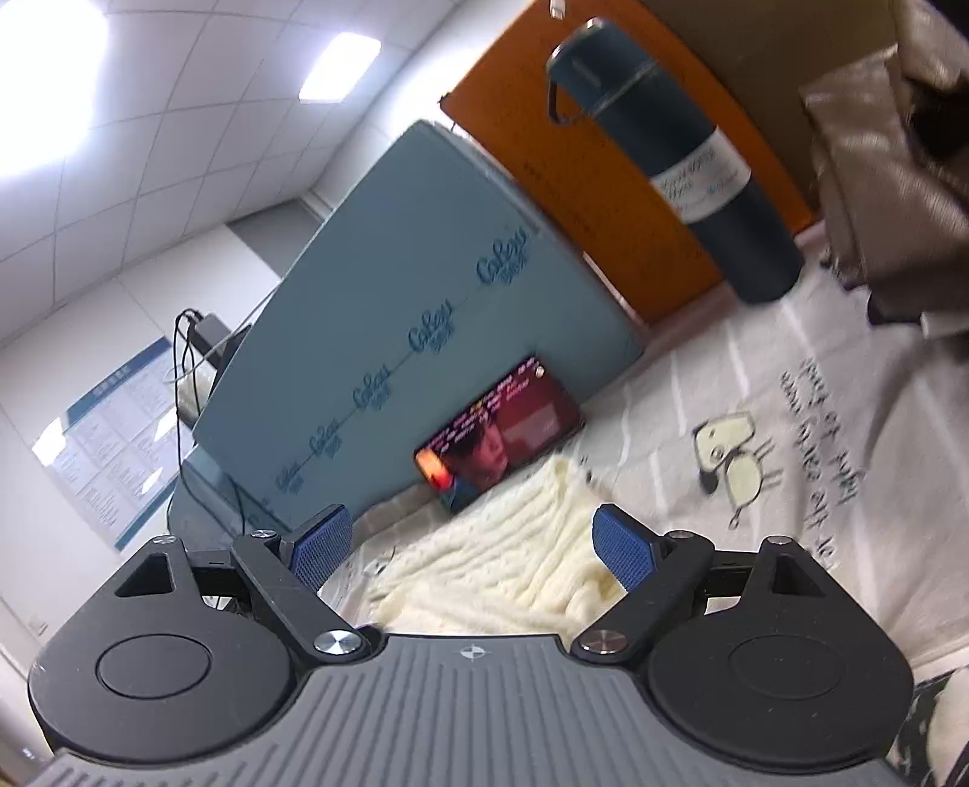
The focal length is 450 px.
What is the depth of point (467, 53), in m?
2.847
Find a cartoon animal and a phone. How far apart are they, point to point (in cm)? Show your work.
Cartoon animal: at (721, 438), depth ≈ 18.1 cm
Phone: at (526, 413), depth ≈ 36.5 cm
Difference in the image plane ≈ 7.1 cm
Depth difference = 36.5 − 18.1 = 18.4 cm
Total distance = √(difference in the image plane² + depth difference²) = √(7.1² + 18.4²) = 19.7 cm
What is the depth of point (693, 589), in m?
0.071
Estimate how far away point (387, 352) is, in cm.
39.7
